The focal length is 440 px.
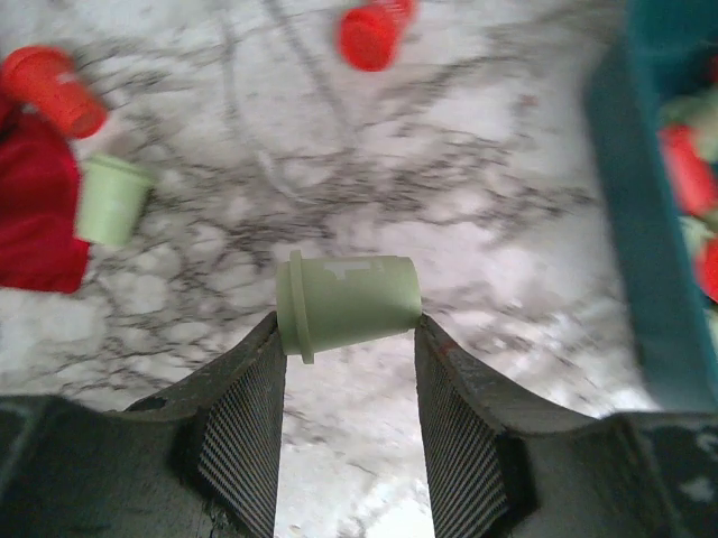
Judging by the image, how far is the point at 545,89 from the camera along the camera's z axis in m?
0.257

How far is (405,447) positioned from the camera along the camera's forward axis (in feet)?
0.738

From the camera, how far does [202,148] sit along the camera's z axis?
0.824ft

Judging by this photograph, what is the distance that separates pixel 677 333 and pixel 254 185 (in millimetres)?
219

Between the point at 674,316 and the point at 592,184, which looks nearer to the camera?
the point at 674,316

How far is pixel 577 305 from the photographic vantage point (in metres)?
0.237

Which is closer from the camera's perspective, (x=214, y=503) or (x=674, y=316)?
(x=214, y=503)

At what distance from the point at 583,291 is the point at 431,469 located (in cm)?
16.6

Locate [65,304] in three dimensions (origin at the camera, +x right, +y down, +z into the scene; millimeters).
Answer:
(-160, 18, 237)

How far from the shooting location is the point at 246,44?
10.31 inches

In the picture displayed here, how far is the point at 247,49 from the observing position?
0.261 meters

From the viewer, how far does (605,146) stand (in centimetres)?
23.0

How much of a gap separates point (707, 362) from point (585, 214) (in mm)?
102

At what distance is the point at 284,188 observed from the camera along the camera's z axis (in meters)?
0.247

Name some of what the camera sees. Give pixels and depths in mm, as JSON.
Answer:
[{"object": "storage basket", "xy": [657, 280], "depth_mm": 197}, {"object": "pale mint-green tapered capsule", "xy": [350, 303], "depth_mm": 132}, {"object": "loose mint capsule", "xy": [110, 200], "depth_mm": 218}]

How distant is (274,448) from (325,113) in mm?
198

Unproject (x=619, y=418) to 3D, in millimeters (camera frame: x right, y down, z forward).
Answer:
(23, 13, 39)

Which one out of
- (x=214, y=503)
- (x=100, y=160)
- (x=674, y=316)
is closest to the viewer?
(x=214, y=503)
